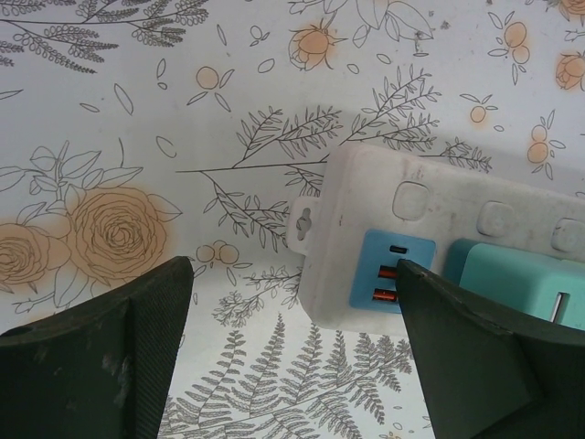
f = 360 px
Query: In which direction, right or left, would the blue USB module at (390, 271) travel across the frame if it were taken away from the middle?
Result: Right.
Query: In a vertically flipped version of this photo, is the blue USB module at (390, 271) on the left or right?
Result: Right.
